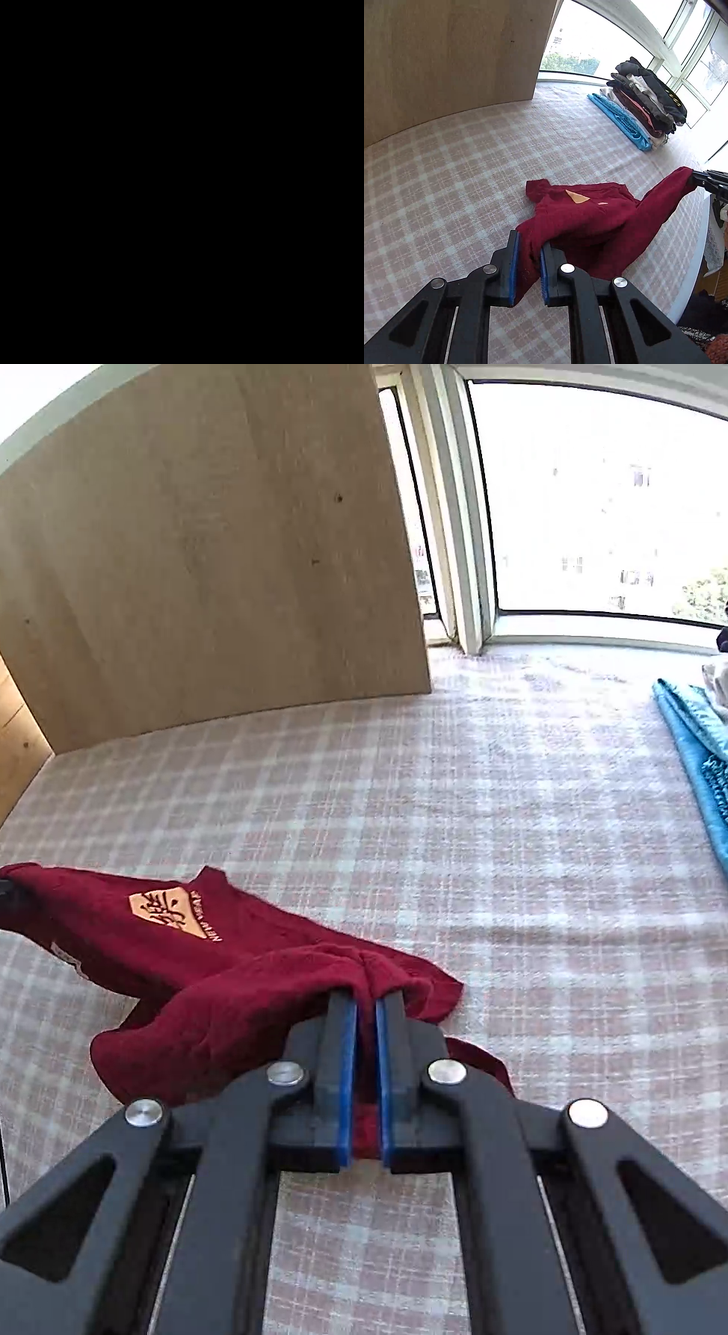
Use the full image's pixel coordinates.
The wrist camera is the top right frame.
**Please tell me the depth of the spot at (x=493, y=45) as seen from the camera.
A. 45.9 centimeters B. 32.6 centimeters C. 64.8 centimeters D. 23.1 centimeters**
D

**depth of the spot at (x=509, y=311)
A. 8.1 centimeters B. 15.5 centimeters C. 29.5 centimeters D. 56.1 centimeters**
B

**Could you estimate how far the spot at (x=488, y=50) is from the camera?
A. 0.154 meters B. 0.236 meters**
B

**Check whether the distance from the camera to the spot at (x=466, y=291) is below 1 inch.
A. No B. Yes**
A

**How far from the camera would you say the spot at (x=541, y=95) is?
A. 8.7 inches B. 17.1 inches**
B

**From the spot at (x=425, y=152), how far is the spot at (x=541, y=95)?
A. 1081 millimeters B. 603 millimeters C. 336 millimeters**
C

